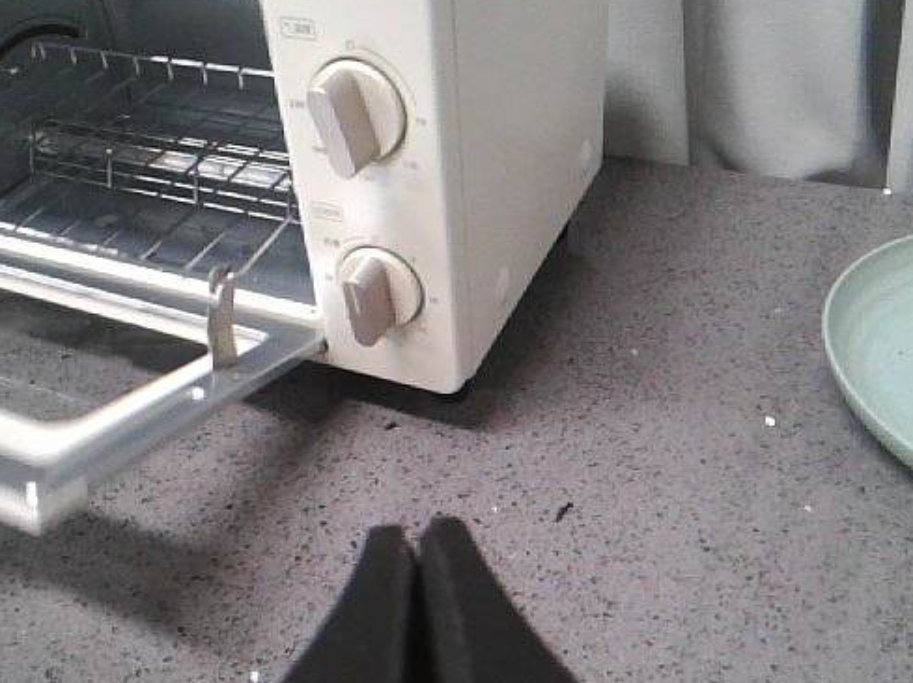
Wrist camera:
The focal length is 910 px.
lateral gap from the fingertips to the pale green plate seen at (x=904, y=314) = Right by 23 centimeters
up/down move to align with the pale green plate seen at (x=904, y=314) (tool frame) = Down by 7 centimeters
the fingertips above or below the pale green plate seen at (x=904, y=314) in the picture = Below
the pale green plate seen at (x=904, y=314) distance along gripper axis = 31 centimeters
